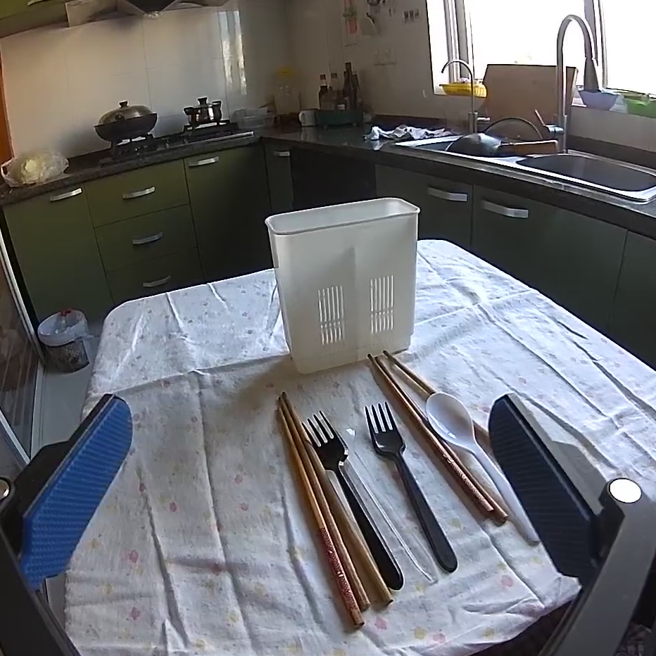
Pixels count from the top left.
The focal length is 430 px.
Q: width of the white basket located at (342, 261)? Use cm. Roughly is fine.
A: 14 cm
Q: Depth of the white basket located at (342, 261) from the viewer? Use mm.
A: 404 mm
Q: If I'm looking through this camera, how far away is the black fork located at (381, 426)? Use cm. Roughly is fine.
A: 36 cm
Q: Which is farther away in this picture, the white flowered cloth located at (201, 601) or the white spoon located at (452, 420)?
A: The white spoon
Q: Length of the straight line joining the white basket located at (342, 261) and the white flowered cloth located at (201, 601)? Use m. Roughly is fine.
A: 0.31 m
